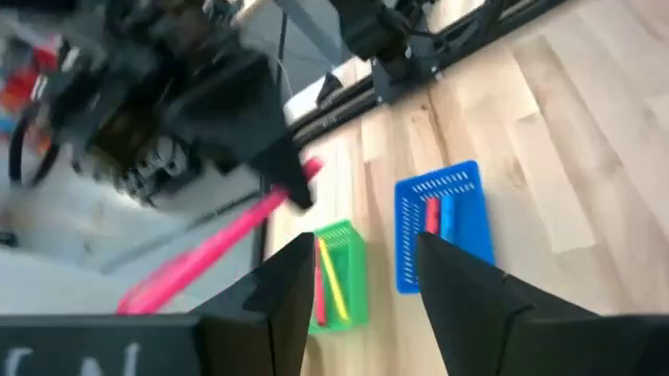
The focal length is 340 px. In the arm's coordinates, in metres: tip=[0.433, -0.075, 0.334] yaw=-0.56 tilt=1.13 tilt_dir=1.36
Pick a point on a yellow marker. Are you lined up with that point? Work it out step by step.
Yellow marker: pixel (330, 273)
Where the gripper would land if lowered vertically: below the picture
Gap right in the picture: about -0.248 m
Gap up in the picture: about 0.170 m
Picture right, in the arm's axes = (cos(yaw), sin(yaw)) = (cos(-0.56), sin(-0.56)) = (0.847, -0.531)
Picture up, in the arm's axes = (-sin(yaw), cos(yaw)) = (0.531, 0.847)
Move = gap right * picture right + gap up * picture up = -0.248 * (0.847, -0.531) + 0.170 * (0.531, 0.847) = (-0.120, 0.276) m
Target = tip + move = (0.433, -0.075) + (-0.120, 0.276) = (0.313, 0.201) m
Distance to move = sqrt((-0.120)^2 + 0.276^2) = 0.301 m
Lined up (within 0.02 m)? 0.301 >= 0.02, so no
